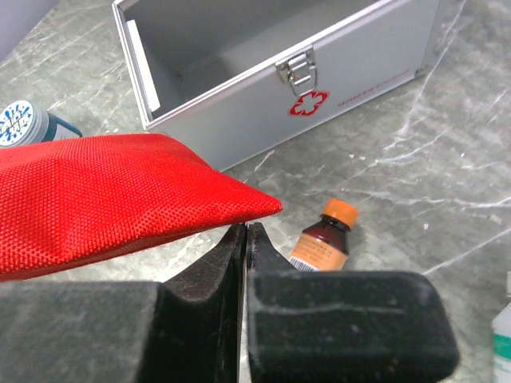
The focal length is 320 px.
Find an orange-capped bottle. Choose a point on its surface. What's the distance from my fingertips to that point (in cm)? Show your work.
Where the fingertips would meet: pixel (254, 224), depth ≈ 14.9 cm
Orange-capped bottle: pixel (320, 250), depth ≈ 25.1 cm
Ahead = object depth - fingertip depth = 25.1 - 14.9 = 10.2 cm
Right of the fingertips ≈ 5.0 cm
Down from the fingertips ≈ 3.2 cm
Total distance = sqrt(ahead^2 + right^2 + down^2) = sqrt(10.2^2 + 5.0^2 + 3.2^2) = 11.8 cm
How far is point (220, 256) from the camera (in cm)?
9.8
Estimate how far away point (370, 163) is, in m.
0.304
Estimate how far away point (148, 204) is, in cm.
11.4
